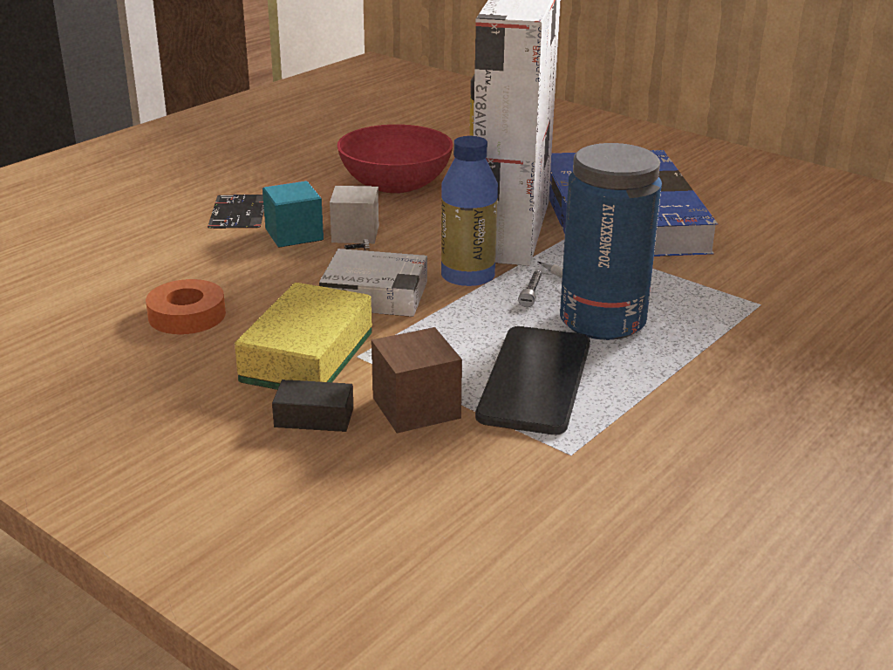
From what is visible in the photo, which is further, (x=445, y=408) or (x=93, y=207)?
(x=93, y=207)

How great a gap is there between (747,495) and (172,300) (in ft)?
1.712

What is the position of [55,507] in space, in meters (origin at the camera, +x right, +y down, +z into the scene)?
(-0.266, 0.117, 0.779)

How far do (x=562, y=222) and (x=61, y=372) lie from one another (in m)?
0.519

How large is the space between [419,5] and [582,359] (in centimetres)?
86.8

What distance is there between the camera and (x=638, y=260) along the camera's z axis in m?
0.943

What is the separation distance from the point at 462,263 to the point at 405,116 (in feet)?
1.568

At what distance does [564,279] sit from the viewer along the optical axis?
97.8cm

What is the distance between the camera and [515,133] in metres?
1.039

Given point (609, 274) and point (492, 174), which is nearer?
point (609, 274)

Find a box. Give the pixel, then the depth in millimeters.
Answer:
(379, 278), 1017 millimeters

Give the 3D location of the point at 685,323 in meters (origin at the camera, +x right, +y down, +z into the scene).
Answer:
(0.210, -0.010, 1.008)

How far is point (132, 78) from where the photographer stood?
330.6cm

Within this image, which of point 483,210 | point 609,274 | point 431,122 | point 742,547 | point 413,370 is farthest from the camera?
point 431,122

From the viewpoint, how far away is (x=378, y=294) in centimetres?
100.9

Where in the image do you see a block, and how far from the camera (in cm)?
[354, 214], 113.0 cm

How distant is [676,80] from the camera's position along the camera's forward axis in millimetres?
1420

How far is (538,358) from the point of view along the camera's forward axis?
93.7 centimetres

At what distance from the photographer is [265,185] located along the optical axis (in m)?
1.274
